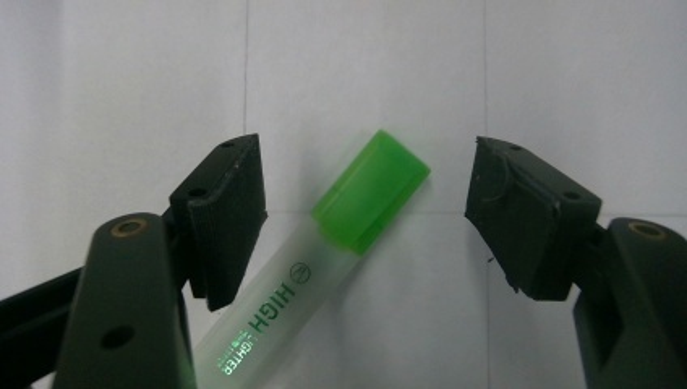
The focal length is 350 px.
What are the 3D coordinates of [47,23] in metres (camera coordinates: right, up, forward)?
(-0.121, 0.070, 0.142)

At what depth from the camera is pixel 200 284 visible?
3.29 inches

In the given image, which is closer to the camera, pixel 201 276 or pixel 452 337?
pixel 201 276

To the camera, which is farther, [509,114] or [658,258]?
[509,114]

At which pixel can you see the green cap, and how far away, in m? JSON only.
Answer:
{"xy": [371, 192], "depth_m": 0.121}

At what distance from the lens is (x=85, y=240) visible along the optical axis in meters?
0.138

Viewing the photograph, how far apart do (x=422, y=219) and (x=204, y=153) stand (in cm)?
8.8

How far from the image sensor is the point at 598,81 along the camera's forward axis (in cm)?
13.1

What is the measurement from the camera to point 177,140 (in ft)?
0.453

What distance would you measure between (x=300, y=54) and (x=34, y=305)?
0.366 ft

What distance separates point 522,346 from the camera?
0.421 feet

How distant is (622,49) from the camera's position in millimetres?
131

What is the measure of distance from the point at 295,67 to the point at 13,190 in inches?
4.88

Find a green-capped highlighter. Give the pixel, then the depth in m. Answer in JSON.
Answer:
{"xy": [324, 250], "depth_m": 0.120}

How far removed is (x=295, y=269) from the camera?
0.120 m

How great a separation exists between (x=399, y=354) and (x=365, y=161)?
0.073 metres

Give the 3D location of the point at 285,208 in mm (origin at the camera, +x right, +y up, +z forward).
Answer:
(-22, -5, 135)

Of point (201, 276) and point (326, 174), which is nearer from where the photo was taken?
point (201, 276)

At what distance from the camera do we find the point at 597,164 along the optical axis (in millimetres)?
130
